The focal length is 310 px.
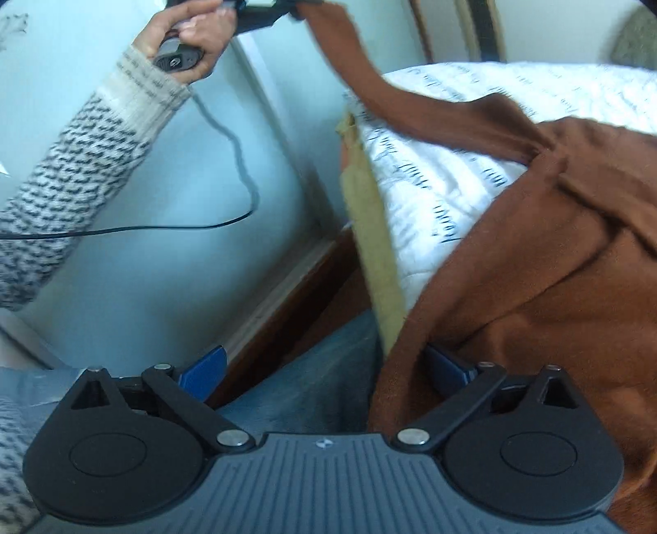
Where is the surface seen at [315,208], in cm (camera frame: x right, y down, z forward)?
(-2.5, -18.2, 81.9)

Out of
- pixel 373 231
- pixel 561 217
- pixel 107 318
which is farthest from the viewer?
pixel 107 318

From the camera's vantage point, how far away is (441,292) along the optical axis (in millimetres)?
146

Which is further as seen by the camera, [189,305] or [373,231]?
[189,305]

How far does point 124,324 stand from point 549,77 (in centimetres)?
89.9

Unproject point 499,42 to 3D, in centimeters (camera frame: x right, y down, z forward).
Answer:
(52.5, -69.7, 60.1)

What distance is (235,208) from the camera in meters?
0.665

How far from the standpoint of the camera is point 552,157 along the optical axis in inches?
7.12

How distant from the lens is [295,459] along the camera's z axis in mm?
51

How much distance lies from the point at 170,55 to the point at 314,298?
726 mm

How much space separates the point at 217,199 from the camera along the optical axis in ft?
2.050

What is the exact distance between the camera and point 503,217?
0.166 m

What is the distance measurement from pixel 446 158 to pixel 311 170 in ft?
1.760

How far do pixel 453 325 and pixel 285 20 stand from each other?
719 millimetres

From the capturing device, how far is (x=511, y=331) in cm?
13.3

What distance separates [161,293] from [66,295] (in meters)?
0.216

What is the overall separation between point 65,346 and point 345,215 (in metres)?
0.794

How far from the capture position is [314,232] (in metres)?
0.878

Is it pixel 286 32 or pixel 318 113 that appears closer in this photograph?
pixel 286 32

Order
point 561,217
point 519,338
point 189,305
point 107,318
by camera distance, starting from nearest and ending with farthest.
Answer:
point 519,338 → point 561,217 → point 107,318 → point 189,305

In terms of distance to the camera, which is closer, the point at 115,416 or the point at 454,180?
the point at 115,416

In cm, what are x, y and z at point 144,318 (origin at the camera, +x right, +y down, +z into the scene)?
(-38.7, 9.2, 57.8)

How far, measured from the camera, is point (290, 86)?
59.7cm
